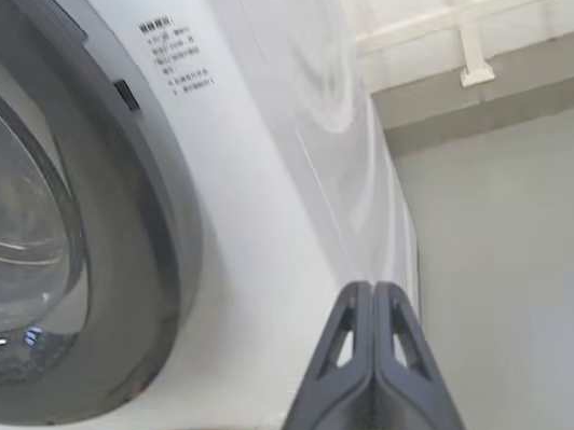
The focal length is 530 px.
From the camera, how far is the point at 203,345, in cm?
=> Its depth is about 49.0 centimeters.
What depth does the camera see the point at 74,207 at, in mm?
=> About 385 millimeters from the camera.
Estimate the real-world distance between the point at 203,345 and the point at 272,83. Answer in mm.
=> Just about 239 millimeters.
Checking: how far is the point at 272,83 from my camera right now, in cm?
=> I'd say 39.9 centimeters.
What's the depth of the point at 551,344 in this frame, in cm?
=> It's about 60.5 centimeters away.
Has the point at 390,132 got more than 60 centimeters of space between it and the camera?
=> yes
